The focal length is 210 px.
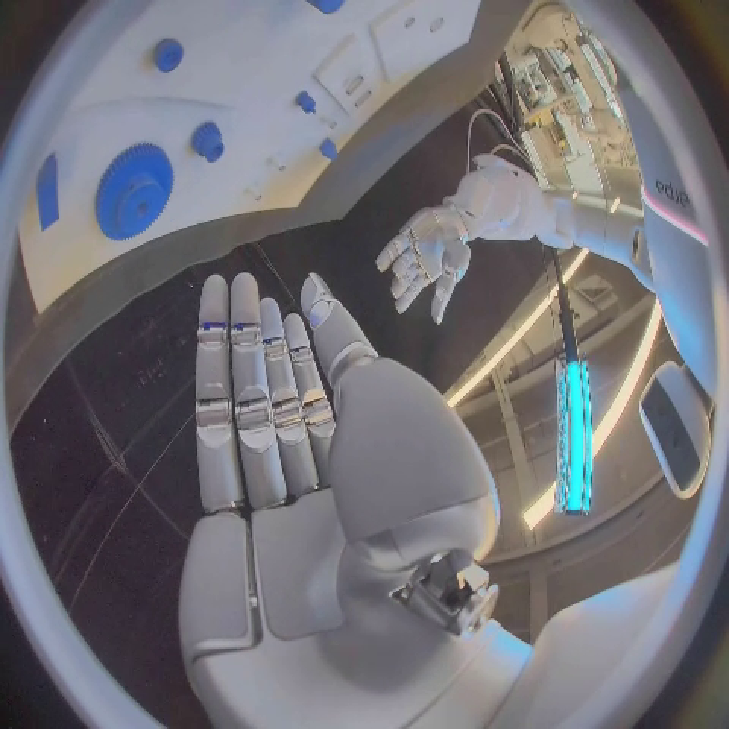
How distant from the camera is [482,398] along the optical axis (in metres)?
2.809

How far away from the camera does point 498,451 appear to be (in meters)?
2.309

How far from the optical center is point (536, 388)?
230.6 cm

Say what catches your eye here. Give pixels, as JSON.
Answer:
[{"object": "gear", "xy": [135, 190]}]

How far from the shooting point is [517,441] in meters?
1.934

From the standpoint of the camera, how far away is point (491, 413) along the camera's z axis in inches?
103.55

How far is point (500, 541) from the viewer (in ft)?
5.639

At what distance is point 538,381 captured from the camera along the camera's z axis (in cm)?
232.3
